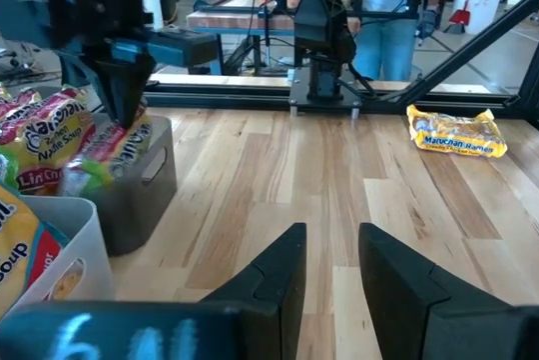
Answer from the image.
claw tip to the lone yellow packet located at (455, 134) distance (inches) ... 15.9
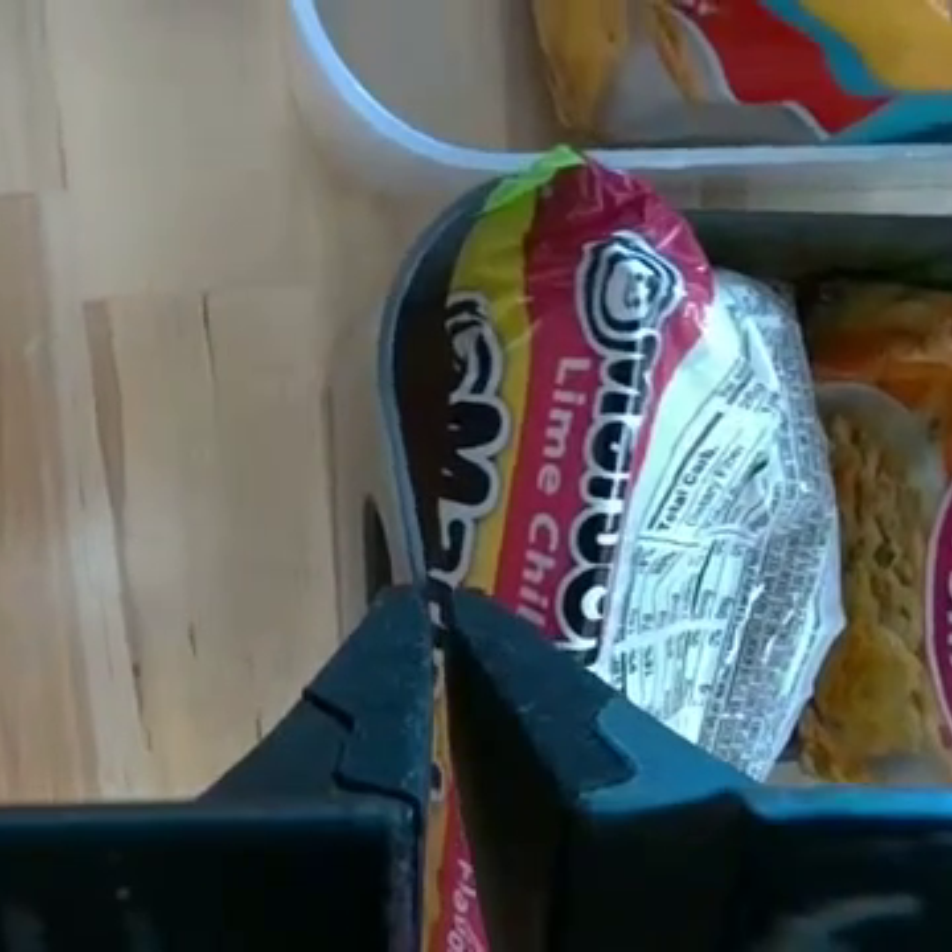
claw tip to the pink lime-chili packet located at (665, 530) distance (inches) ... 1.2
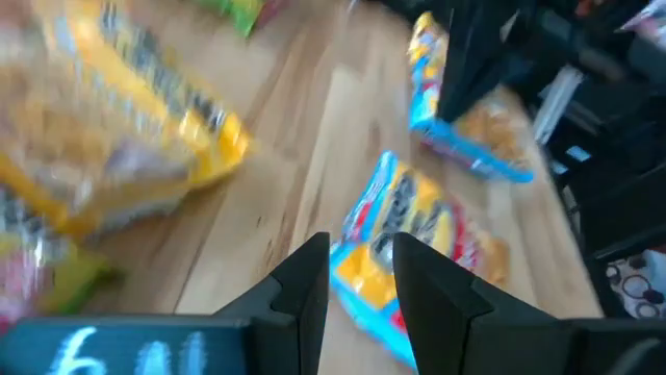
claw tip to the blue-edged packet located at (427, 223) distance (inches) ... 4.3
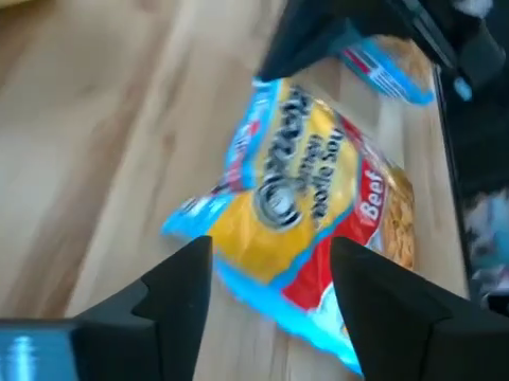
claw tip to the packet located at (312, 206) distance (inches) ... 1.4
